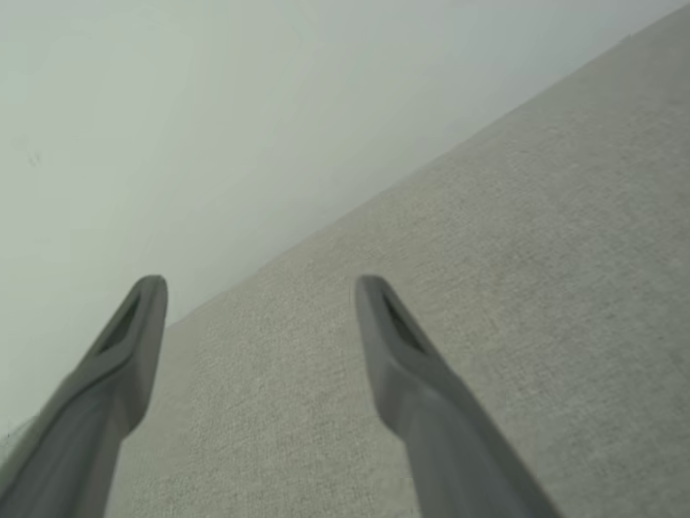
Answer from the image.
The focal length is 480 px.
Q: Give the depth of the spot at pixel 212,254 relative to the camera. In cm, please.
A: ~69.5 centimeters
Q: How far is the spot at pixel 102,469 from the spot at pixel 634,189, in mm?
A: ~304 millimeters
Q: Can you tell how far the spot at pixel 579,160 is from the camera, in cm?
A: ~33.4 centimeters
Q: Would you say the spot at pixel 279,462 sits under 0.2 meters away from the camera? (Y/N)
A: N
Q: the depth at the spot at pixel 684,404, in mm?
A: ~199 millimeters
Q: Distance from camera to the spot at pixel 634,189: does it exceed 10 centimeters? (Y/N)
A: Y
